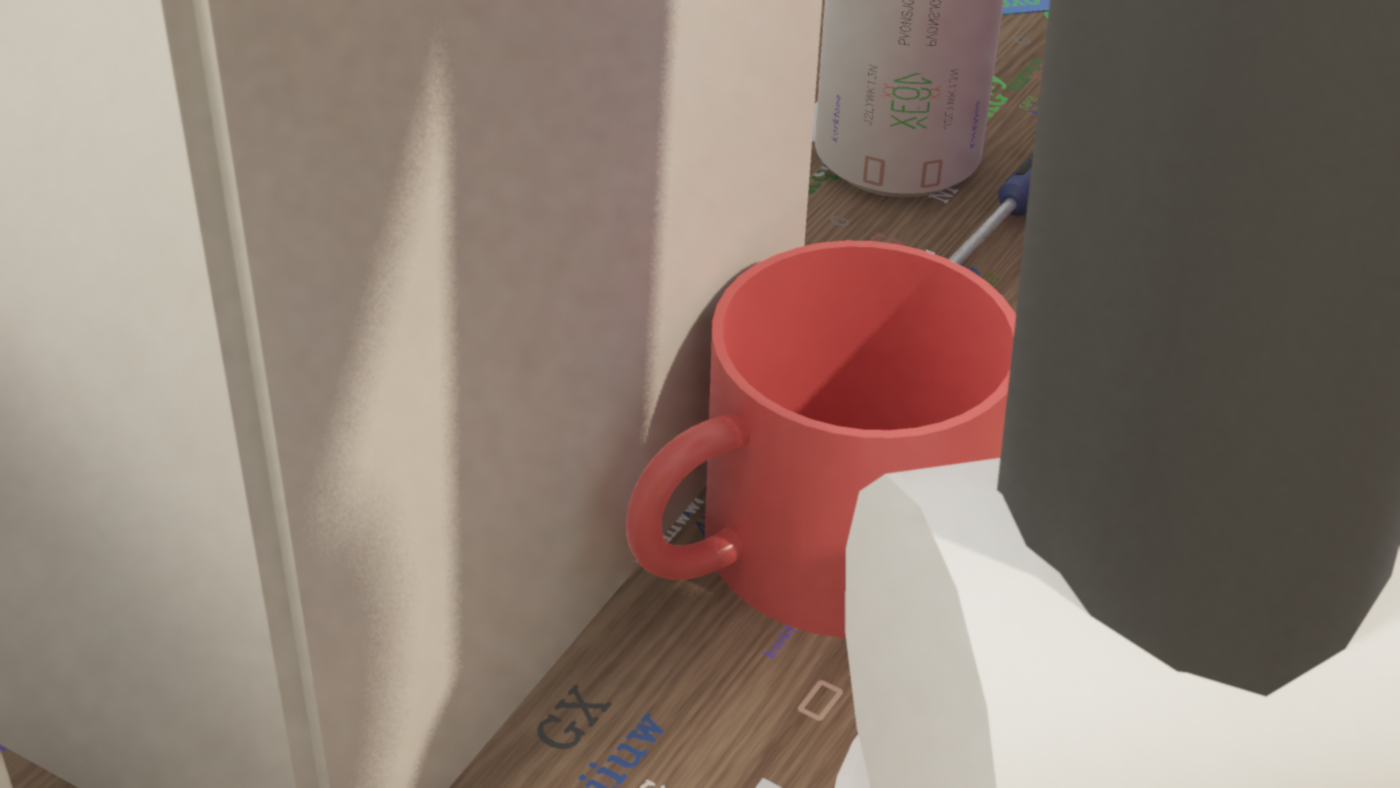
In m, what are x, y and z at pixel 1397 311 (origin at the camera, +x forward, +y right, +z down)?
(0.351, 0.123, -0.015)

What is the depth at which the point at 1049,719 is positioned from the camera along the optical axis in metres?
0.389

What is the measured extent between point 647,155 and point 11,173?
17.4cm

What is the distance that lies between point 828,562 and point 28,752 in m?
0.226

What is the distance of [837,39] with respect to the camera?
0.724m

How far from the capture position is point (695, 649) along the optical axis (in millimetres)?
580

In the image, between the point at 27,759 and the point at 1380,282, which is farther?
the point at 27,759

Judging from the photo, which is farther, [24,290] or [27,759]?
[27,759]

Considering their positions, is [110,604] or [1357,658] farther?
[110,604]

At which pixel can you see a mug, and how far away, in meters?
[835,368], 0.629 meters

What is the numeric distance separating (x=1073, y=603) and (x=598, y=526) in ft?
0.653

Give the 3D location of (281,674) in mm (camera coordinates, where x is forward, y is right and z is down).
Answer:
(447, -94, 63)

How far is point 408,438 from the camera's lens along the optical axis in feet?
1.487

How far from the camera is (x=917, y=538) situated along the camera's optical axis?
1.375ft

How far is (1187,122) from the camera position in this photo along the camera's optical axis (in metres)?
0.332

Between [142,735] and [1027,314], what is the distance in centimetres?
25.2

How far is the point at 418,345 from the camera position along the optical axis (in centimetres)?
44.2

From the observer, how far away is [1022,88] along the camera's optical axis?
0.817m
